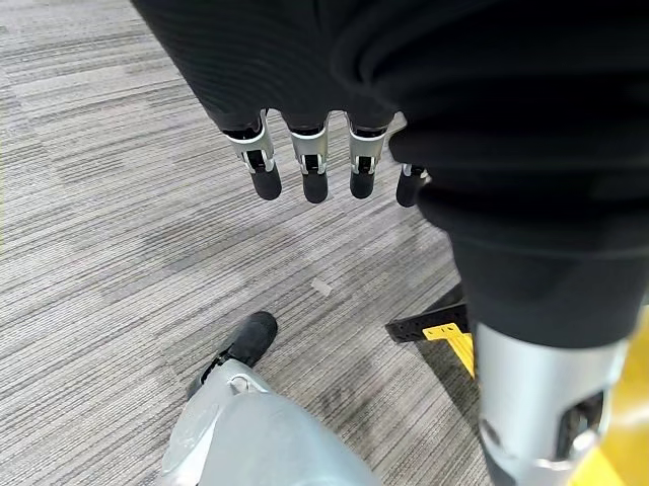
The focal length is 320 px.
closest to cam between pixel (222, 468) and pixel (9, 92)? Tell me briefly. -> Looking at pixel (222, 468) and pixel (9, 92), what sits nearer the lens is pixel (222, 468).
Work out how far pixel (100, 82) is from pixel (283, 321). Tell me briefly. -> A straight line from pixel (100, 82) to pixel (283, 321) would be 59.5 centimeters long.
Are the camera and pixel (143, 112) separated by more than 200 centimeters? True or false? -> False
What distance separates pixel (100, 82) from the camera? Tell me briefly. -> The distance between the lens and pixel (100, 82) is 62.7 centimeters.
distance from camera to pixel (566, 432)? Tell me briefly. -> The distance between the lens and pixel (566, 432) is 6.5 centimeters.
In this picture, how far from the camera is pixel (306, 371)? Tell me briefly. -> Pixel (306, 371) is at a depth of 58.1 centimeters.
